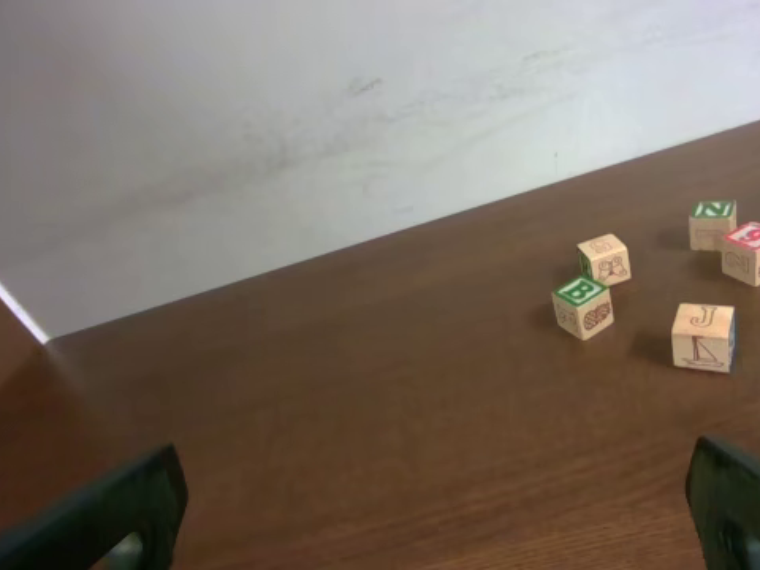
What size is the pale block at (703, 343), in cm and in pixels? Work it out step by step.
Real size ~ 3.9 cm
Edge pixels: (703, 304), (703, 369)
Size in pixels = 369 - 304 = 65 px
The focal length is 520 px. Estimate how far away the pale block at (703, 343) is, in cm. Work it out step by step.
Distance from the camera = focal length * real size / size in pixels = 520 * 3.9 / 65 = 31.2 cm
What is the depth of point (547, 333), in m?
0.388
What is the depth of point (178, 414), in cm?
44.3
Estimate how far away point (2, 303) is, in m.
0.638
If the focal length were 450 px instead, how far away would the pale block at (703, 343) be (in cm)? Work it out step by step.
Distance from the camera = focal length * real size / size in pixels = 450 * 3.9 / 65 = 27.0 cm
